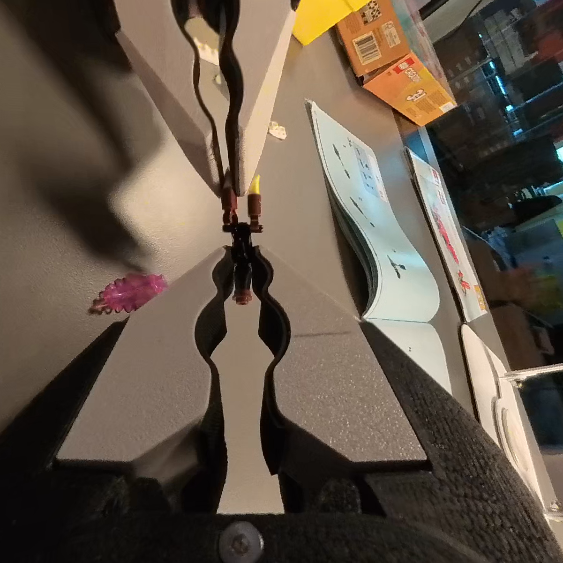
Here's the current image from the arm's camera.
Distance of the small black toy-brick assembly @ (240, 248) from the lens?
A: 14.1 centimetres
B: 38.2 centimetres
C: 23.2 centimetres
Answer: A
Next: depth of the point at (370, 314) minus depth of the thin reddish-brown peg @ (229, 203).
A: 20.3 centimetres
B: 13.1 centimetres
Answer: B
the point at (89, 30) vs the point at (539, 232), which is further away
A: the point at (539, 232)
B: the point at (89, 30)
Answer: A
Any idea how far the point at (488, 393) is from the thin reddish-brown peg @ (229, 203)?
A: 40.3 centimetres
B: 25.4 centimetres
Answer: A
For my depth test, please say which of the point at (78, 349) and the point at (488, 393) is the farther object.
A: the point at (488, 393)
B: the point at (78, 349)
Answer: A
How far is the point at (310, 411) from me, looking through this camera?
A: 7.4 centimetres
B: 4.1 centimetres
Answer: A
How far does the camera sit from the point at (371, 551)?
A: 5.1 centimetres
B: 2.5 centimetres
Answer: A
